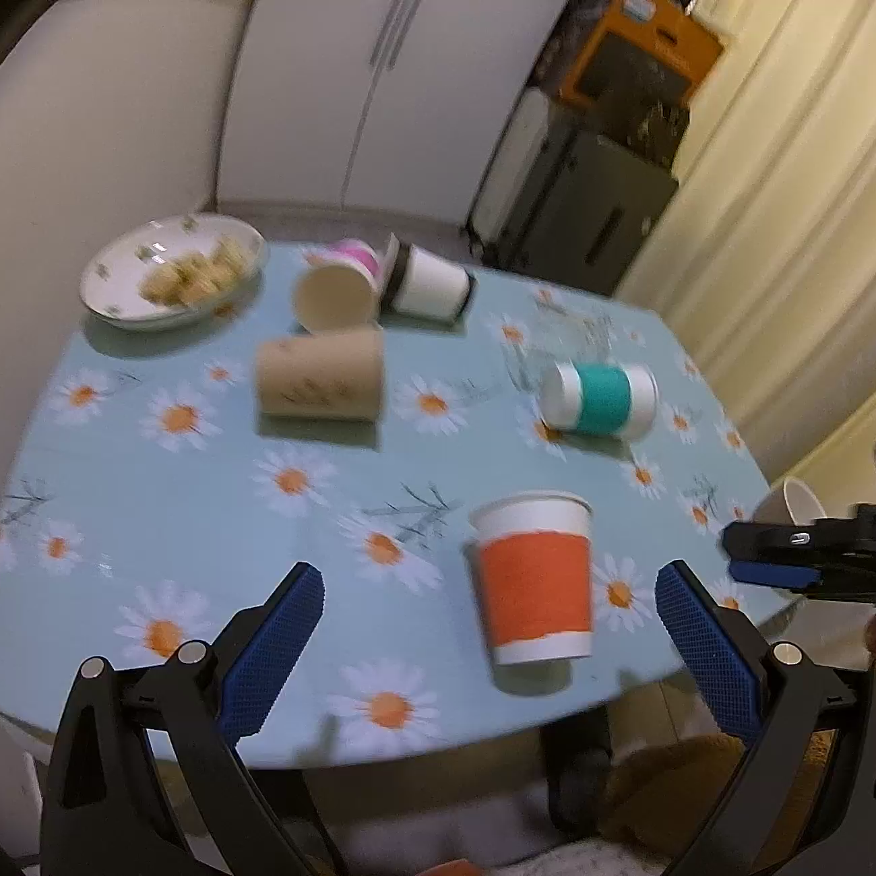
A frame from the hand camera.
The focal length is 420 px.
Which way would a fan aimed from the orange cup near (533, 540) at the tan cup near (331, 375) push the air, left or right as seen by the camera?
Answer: left
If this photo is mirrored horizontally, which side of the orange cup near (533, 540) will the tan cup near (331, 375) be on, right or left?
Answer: right
